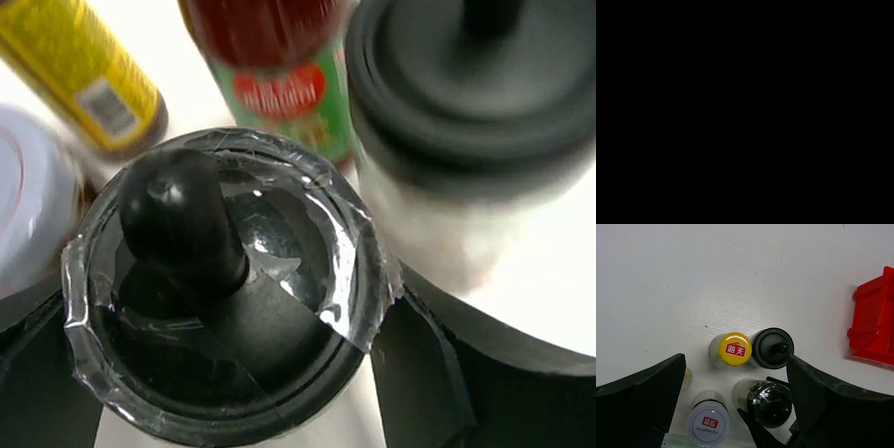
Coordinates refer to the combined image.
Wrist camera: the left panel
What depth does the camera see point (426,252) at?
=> 6.1 in
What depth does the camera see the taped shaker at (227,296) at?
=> 3.7 in
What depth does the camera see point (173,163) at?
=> 2.7 in
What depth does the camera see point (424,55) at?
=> 4.1 in
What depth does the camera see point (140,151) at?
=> 9.2 in
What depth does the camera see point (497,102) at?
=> 3.9 in
